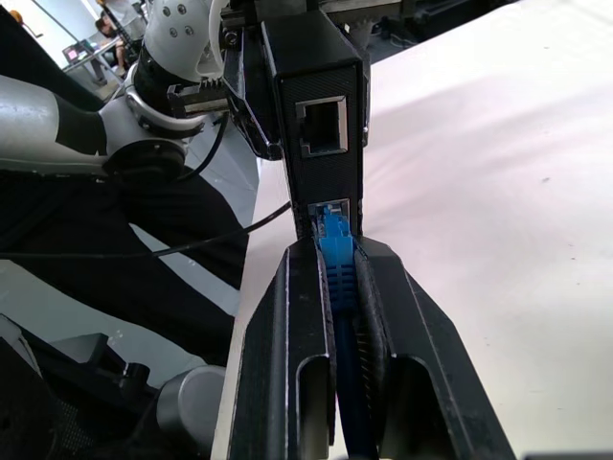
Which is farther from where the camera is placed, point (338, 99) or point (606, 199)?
point (606, 199)

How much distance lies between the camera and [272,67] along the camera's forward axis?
85 millimetres

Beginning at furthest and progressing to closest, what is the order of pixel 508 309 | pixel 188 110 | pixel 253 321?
pixel 508 309 → pixel 188 110 → pixel 253 321

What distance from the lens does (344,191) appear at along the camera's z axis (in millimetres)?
97

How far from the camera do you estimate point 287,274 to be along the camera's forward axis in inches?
2.97

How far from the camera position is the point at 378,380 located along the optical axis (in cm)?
6.4

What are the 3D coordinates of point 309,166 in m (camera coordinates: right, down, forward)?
(0.002, -0.016, 0.092)

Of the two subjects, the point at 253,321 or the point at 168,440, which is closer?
the point at 253,321

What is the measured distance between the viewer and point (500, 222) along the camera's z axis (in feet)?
0.84

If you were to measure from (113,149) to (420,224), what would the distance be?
0.24 meters

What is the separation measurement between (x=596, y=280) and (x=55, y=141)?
0.35 m

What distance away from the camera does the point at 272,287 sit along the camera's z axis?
2.93 inches

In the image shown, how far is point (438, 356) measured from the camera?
0.06 m

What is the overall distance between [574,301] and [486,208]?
9.1 centimetres

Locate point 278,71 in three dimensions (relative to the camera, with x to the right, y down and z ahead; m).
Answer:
(-0.005, -0.034, 0.082)

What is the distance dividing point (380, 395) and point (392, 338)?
11 millimetres

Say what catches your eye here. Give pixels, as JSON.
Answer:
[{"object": "blue Ethernet cable", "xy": [335, 258]}]

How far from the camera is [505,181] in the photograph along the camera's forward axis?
282 mm
